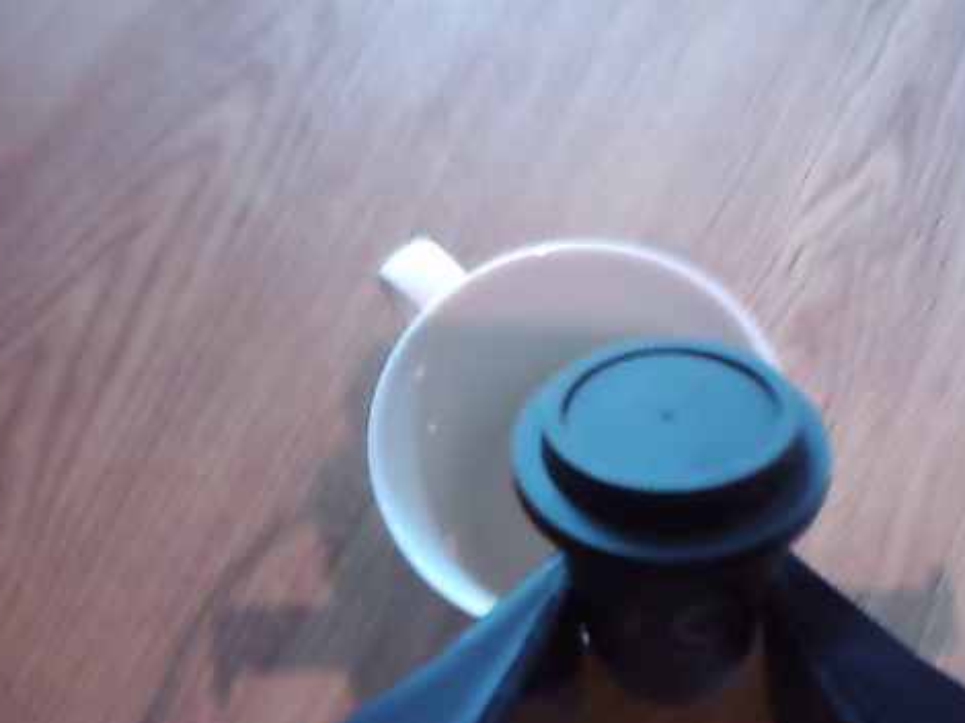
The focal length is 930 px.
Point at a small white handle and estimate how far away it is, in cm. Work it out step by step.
Location: (415, 268)
Edge pixels: (399, 294), (444, 249)
Apparent span = √((444 - 399)² + (294 - 249)²) = 64 px
Real span ≈ 1.4 cm
Distance from the camera = focal length · real span / apparent span = 930 · 1.4 / 64 = 20.3 cm
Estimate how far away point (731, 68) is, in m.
0.308
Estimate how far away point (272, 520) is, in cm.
25.2
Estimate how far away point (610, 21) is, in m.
0.316
